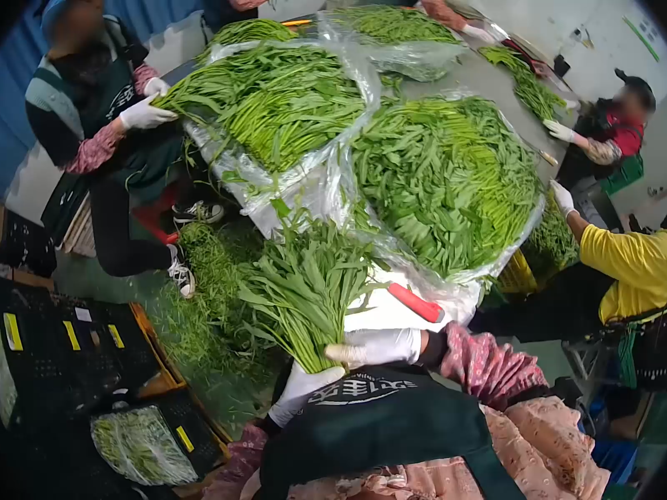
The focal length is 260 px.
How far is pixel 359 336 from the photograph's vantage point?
1.096 feet

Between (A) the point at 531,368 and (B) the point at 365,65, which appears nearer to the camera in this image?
(A) the point at 531,368

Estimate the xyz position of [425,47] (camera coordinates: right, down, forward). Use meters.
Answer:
(0.309, -0.683, 0.619)

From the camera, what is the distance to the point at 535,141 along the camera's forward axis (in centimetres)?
79.6

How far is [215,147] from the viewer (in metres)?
0.58

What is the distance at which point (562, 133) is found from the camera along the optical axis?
2.218ft

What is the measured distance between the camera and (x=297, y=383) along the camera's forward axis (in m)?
0.33

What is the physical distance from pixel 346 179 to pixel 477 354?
42.0 centimetres

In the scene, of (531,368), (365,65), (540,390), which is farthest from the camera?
(365,65)

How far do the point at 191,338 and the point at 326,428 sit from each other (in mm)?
1118

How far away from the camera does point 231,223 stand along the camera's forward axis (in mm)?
1071

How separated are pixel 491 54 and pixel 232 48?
122.4 cm

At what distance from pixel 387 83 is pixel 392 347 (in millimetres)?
757

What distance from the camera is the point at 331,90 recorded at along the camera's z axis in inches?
21.25

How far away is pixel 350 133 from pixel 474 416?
1.813 feet

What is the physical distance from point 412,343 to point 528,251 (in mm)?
925

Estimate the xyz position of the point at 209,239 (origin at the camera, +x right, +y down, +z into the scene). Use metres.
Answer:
(-0.544, -0.045, 1.035)

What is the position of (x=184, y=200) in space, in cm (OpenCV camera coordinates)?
(-59.6, -19.6, 88.6)

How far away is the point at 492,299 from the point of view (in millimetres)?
1058

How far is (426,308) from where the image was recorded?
0.49m

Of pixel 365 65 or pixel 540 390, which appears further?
pixel 365 65

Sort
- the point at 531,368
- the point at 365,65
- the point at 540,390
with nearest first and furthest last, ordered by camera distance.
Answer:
the point at 540,390 → the point at 531,368 → the point at 365,65
